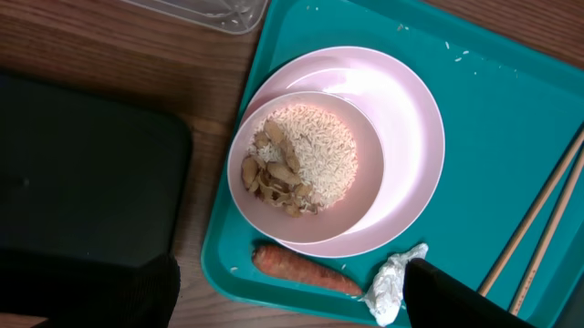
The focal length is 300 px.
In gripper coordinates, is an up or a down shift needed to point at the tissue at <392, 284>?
Down.

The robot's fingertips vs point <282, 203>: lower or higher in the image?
Lower.

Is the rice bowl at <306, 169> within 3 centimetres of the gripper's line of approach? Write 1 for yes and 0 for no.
0

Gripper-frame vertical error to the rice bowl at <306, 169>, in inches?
1.5 inches down.

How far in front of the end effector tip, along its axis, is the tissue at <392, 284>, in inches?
5.6 inches.

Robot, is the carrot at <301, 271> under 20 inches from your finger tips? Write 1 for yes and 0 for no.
1

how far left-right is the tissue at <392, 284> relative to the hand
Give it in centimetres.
10.1 centimetres right.

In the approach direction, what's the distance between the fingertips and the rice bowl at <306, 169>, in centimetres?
14.9 centimetres.

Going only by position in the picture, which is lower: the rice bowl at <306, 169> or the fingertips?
The fingertips.

